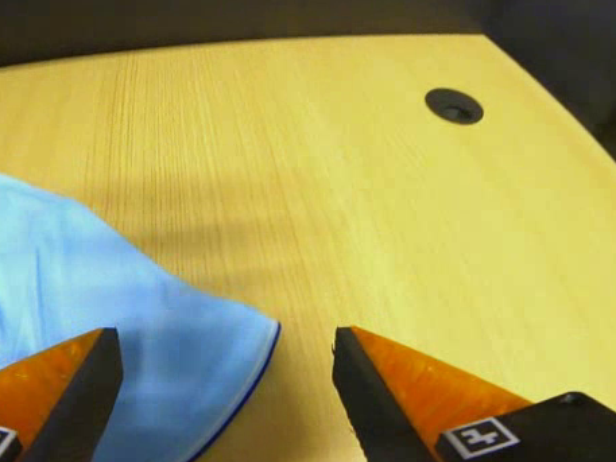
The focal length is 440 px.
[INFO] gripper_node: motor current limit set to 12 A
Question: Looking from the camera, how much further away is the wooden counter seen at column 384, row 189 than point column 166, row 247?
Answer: The additional distance from the camera to the wooden counter seen at column 384, row 189, beyond point column 166, row 247, is 50 mm.

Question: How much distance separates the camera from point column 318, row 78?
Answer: Point column 318, row 78 has a depth from the camera of 365 mm.

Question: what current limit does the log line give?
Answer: 12 A

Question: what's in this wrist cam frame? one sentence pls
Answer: A blue cloth lies on a light wooden tabletop, with two black and orange gripper fingers at the bottom of the view.

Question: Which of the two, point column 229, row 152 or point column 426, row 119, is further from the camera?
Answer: Seen from the camera, of point column 229, row 152 and point column 426, row 119 the further one is point column 426, row 119.

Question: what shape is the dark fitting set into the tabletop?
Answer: round

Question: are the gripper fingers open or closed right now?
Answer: The gripper fingers are open, with a gap between them.

